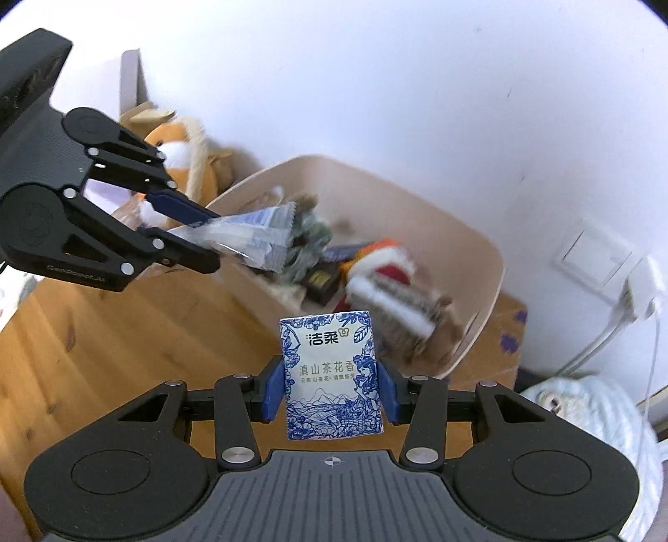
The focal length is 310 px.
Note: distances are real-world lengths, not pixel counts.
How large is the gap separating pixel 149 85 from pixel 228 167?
0.28 metres

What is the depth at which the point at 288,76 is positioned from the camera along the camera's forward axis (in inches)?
13.48

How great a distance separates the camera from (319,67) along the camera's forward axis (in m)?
0.31

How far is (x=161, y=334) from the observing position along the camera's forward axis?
1.184ft

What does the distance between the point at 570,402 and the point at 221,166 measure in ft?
2.13

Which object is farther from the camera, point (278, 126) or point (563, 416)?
point (278, 126)

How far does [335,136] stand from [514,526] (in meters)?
0.42

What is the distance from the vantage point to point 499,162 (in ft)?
0.93

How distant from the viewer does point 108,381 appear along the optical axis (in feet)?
1.03

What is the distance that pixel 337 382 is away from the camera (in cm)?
12.1

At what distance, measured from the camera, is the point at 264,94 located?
1.248 feet

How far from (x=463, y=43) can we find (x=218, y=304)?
418 millimetres

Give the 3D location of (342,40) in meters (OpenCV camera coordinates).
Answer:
(0.016, -0.287, 0.272)

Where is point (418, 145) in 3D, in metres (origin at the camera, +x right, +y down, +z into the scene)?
(0.104, -0.171, 0.328)

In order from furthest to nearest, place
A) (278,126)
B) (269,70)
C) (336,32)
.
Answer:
(278,126) > (269,70) > (336,32)

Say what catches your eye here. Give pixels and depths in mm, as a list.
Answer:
- blue-and-white tissue pack (331, 372): 122 mm
- wall socket (593, 256): 275 mm
- plush toy (179, 141): 365 mm

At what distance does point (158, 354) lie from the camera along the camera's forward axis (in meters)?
0.34

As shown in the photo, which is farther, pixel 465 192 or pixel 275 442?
pixel 465 192
